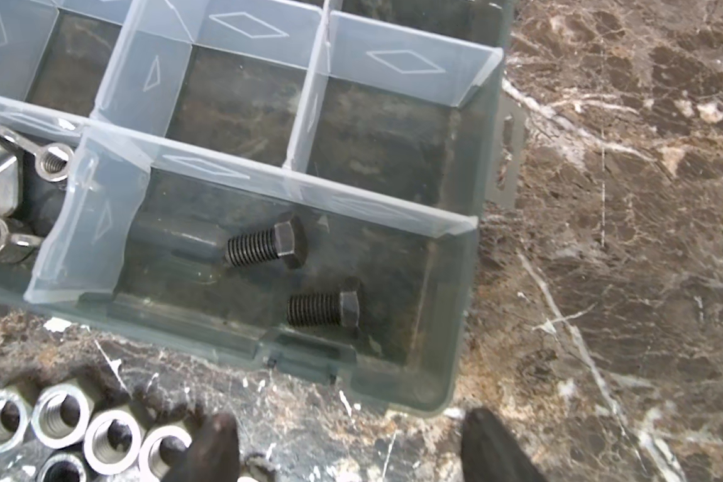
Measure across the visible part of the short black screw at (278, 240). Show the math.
Real size ≈ 3.5 cm
Opposite edges: (230, 238), (306, 242)
Size in pixels = √((306 - 230)² + (242 - 238)²) = 76 px
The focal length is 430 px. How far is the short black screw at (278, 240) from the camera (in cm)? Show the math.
Depth = focal length × real size / size in pixels = 430 × 3.5 / 76 = 19.8 cm
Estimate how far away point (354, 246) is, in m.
0.21
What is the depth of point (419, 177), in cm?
21.4
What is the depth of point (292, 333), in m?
0.20
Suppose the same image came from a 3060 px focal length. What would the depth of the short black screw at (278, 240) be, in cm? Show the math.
Depth = focal length × real size / size in pixels = 3060 × 3.5 / 76 = 140.9 cm
